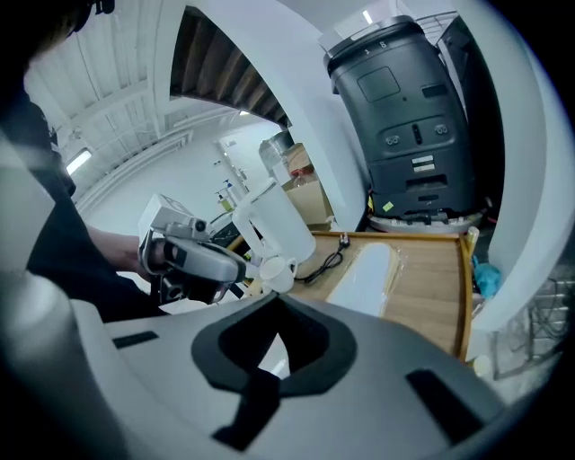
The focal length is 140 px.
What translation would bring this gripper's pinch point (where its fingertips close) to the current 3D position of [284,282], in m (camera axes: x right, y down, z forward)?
(0.010, 0.085, 0.235)

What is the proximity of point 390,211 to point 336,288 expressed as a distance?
0.640 meters

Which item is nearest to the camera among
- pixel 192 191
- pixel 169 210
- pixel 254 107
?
pixel 169 210

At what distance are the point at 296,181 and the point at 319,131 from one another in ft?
2.072

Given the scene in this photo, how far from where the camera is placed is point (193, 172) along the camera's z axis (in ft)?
7.922

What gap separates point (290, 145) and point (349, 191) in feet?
3.909

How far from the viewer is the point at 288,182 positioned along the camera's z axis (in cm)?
123.9

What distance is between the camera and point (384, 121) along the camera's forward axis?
405 millimetres

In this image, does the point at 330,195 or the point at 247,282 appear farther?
the point at 330,195

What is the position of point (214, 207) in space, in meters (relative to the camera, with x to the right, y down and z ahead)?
(-1.457, -0.462, 2.686)

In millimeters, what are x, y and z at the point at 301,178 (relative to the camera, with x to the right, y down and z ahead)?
(165, -465, 1178)

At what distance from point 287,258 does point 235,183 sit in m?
2.982

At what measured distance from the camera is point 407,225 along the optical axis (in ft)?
1.837

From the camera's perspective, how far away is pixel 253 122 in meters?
3.079

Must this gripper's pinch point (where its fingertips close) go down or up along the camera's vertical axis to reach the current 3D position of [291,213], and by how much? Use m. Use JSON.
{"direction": "up", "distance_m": 0.100}

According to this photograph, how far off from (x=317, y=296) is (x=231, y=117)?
3883 millimetres

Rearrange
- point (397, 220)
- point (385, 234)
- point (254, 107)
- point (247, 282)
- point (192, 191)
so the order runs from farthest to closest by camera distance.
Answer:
point (192, 191)
point (254, 107)
point (397, 220)
point (247, 282)
point (385, 234)

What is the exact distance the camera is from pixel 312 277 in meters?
0.348

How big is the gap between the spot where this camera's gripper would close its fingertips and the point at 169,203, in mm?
205

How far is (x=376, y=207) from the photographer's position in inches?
27.39

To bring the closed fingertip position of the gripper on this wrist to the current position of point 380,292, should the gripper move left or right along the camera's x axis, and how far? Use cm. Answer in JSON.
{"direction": "right", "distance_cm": 17.3}

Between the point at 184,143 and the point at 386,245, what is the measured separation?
3523mm

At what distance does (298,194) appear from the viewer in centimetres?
84.8

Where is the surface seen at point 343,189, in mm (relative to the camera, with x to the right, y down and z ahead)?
(327, -220, 684)

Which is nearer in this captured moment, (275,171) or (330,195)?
(330,195)

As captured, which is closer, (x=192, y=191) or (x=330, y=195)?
(x=330, y=195)

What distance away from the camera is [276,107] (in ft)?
5.764
